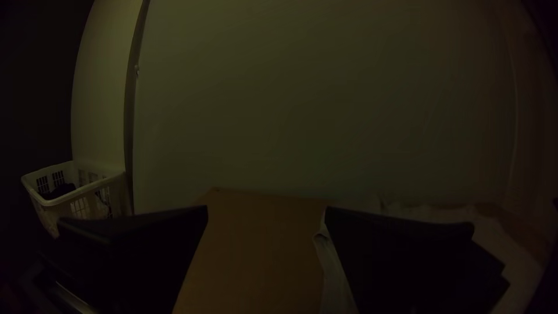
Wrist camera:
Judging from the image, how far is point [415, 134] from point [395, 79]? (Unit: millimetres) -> Roughly 181 mm.
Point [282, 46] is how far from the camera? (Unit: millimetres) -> Roughly 493 mm.
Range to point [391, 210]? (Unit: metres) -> Roughly 0.478 m.
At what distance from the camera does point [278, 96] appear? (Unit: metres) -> Roughly 0.531 m.
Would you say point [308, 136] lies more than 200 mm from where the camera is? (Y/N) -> Y.
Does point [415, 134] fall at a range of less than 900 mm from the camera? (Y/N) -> Y.
